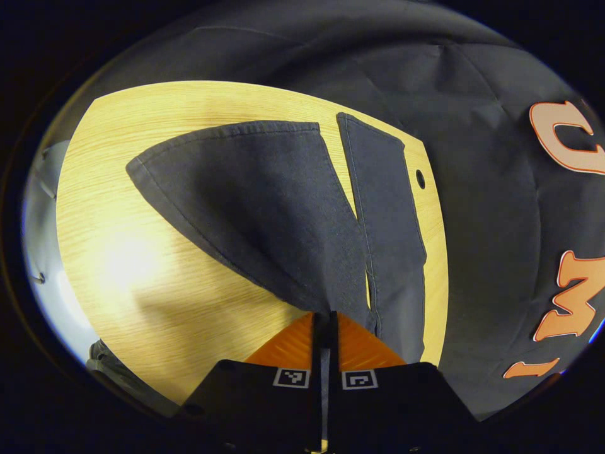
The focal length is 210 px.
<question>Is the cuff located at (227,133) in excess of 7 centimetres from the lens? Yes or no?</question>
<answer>yes</answer>
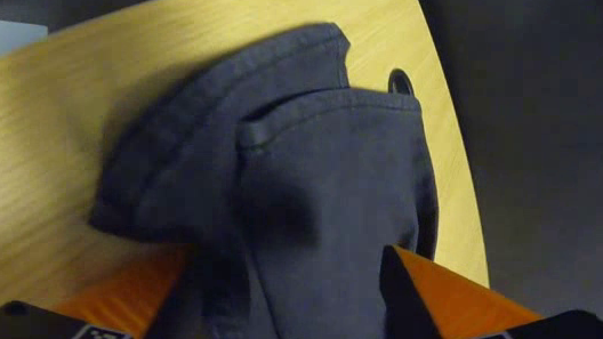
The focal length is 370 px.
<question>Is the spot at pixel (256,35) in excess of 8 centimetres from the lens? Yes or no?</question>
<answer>yes</answer>
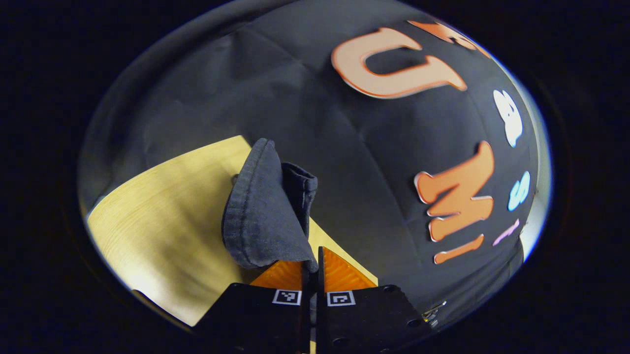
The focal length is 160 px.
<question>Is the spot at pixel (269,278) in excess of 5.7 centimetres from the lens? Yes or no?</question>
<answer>yes</answer>
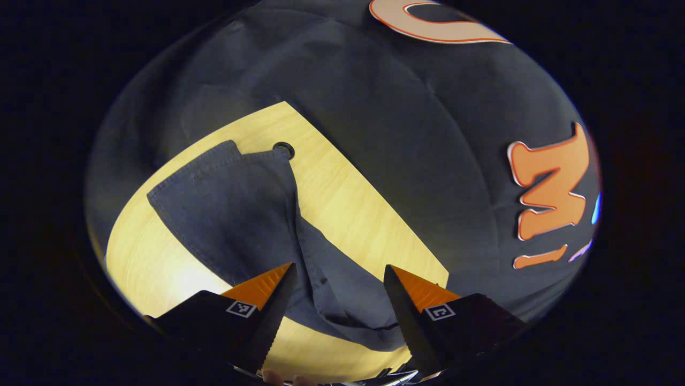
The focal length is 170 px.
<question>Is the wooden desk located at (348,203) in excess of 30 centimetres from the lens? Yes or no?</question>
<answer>yes</answer>
